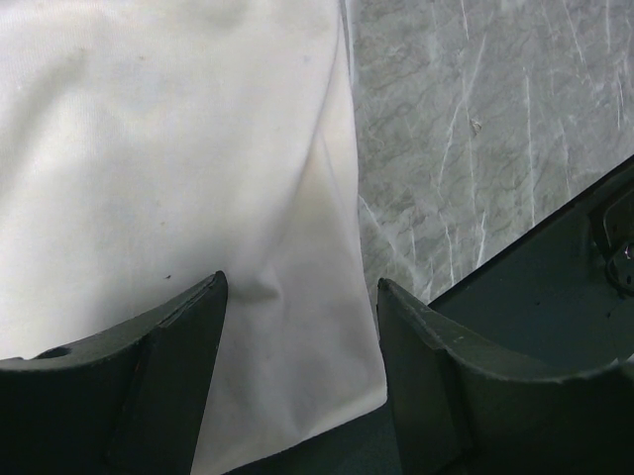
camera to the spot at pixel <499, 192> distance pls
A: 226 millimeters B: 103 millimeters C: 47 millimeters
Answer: A
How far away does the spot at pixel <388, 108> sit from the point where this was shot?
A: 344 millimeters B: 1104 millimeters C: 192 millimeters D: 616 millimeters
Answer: C
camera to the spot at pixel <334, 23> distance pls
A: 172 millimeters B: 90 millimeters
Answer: A
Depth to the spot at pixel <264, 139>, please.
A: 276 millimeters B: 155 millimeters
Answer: B
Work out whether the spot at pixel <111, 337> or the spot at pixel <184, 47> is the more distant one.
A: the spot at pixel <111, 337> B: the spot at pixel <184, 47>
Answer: B
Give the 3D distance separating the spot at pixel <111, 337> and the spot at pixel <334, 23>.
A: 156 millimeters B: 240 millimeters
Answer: A
